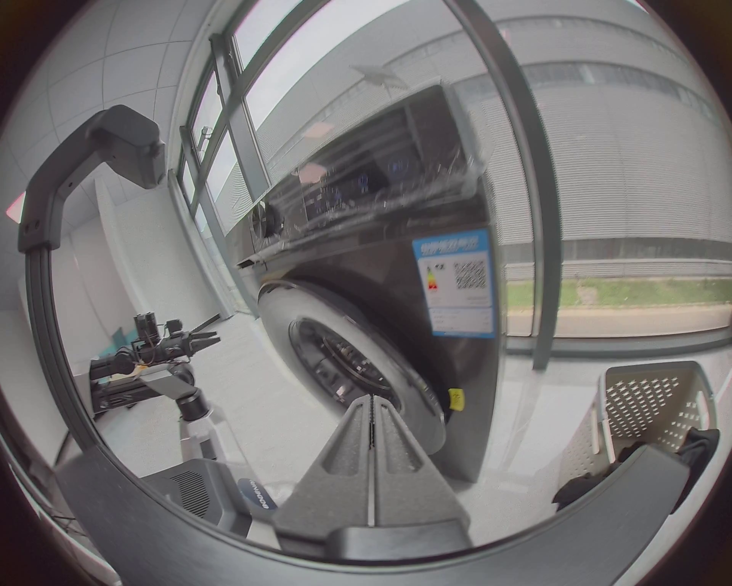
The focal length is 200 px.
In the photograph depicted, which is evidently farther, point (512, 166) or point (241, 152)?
point (241, 152)

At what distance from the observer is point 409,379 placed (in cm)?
20.8

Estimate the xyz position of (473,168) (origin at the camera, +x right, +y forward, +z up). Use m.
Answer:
(0.073, 0.111, 0.086)

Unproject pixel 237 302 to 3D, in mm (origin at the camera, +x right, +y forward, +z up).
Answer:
(-2173, 2947, -158)

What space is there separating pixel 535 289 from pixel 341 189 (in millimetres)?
805

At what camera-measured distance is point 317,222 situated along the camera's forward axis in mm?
215

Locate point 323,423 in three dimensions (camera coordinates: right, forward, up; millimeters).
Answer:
(-196, 786, -591)

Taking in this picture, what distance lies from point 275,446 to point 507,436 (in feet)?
3.111

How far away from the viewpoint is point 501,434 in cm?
49.5

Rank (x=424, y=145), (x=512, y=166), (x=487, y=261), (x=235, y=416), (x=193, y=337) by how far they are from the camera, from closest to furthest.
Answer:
(x=424, y=145)
(x=487, y=261)
(x=193, y=337)
(x=512, y=166)
(x=235, y=416)

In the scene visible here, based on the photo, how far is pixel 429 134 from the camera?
118mm

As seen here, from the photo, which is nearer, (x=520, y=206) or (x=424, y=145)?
(x=424, y=145)

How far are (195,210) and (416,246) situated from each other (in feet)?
11.540

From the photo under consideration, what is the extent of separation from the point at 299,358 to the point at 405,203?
0.466 meters

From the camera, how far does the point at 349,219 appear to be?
18.8 cm

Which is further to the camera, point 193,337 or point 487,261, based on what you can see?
point 193,337

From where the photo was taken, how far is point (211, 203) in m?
1.931

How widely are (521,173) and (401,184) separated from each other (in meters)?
0.676

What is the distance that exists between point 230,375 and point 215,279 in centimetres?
229.9

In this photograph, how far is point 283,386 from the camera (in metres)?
1.101

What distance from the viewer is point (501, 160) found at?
51.2 cm

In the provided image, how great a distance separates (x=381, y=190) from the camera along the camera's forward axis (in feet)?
0.513

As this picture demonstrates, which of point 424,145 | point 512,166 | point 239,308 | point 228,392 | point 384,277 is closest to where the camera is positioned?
point 424,145
